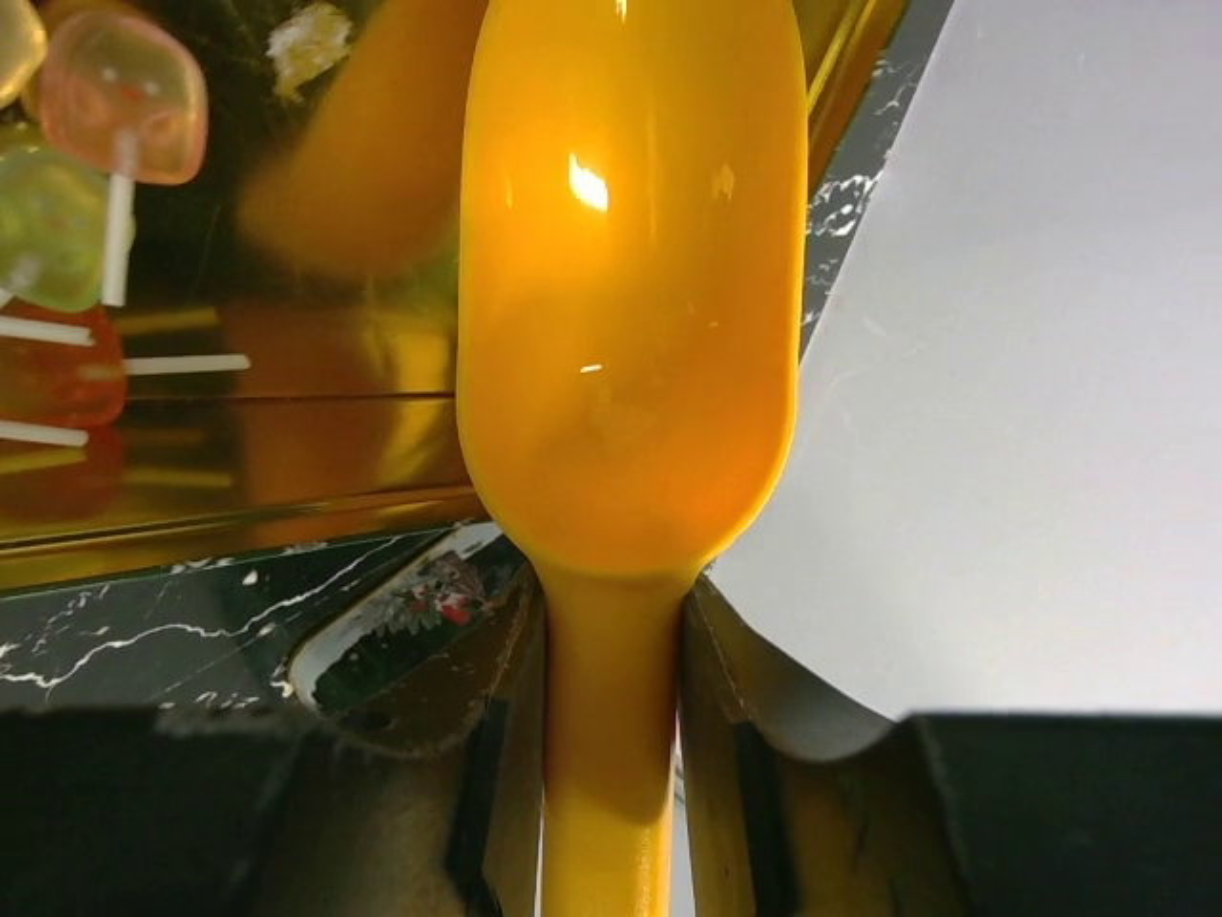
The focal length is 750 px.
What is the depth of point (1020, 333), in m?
0.45
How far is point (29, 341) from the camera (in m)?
0.12
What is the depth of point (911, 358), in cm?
49.4
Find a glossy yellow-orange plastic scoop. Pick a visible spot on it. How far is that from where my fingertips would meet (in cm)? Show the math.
Where the fingertips would meet: pixel (609, 564), depth ≈ 14.9 cm
Glossy yellow-orange plastic scoop: pixel (634, 148), depth ≈ 10.7 cm
Ahead = object depth − fingertip depth = 10.7 − 14.9 = -4.2 cm
Right of the fingertips ≈ 0.4 cm
Down from the fingertips ≈ -6.5 cm
Total distance = √(ahead² + right² + down²) = √((-4.2)² + 0.4² + (-6.5)²) = 7.7 cm
